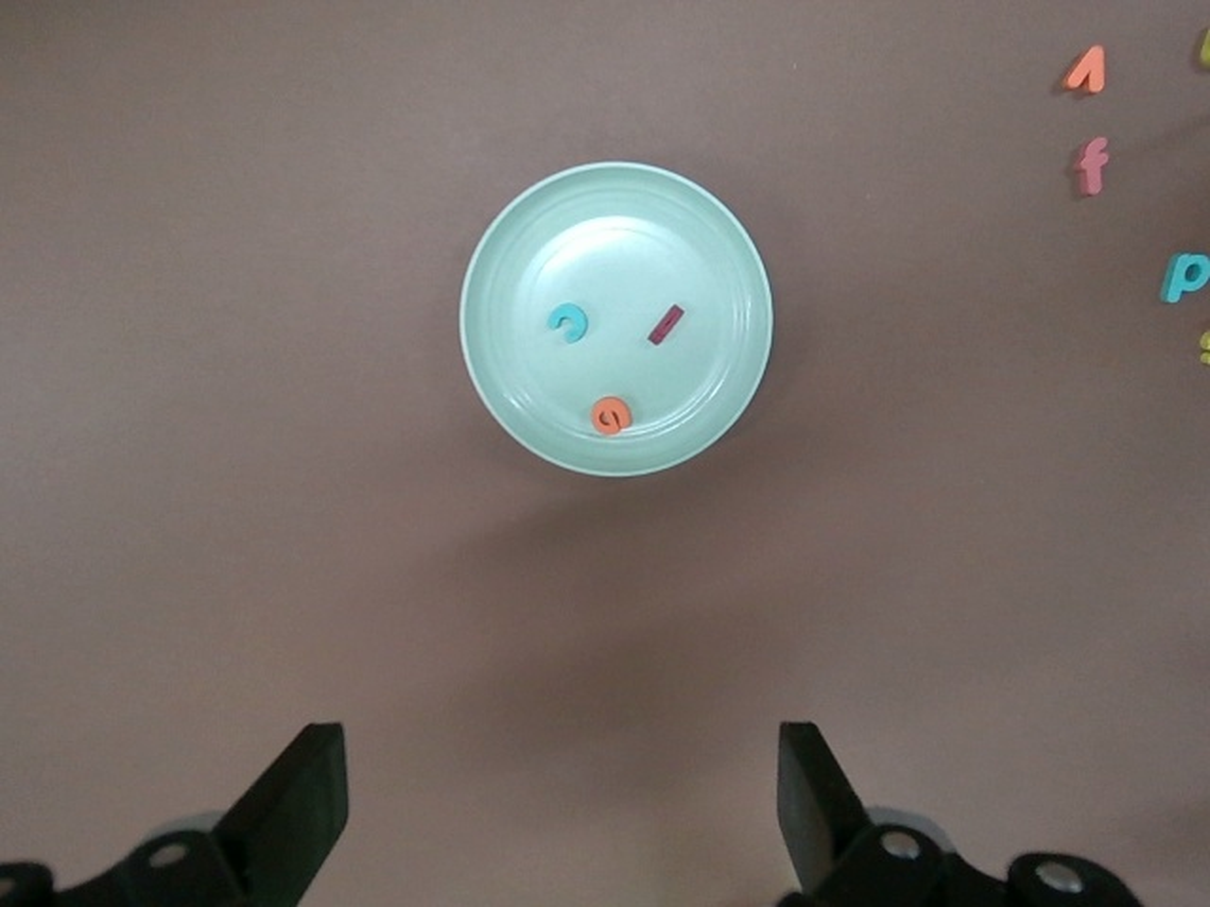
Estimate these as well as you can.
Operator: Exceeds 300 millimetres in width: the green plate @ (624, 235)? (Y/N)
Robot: N.
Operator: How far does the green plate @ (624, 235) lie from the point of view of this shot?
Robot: 18.3 inches.
